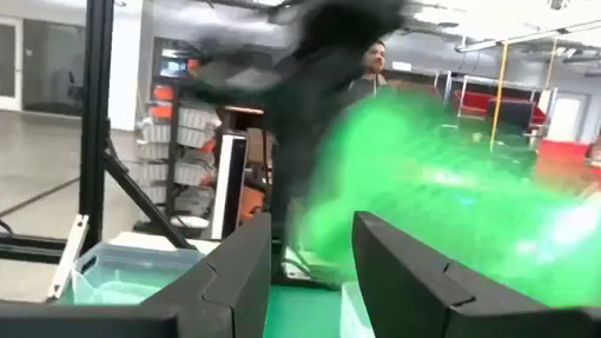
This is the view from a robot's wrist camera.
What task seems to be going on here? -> Possibly handling or sorting items into bins
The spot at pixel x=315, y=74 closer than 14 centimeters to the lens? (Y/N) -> N.
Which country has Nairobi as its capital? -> Kenya
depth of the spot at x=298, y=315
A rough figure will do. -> Approx. 65 centimeters.
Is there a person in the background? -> Yes, a person can be seen in the background.
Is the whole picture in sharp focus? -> No, the bright green and dark shapes in front of the gripper are heavily blurred.
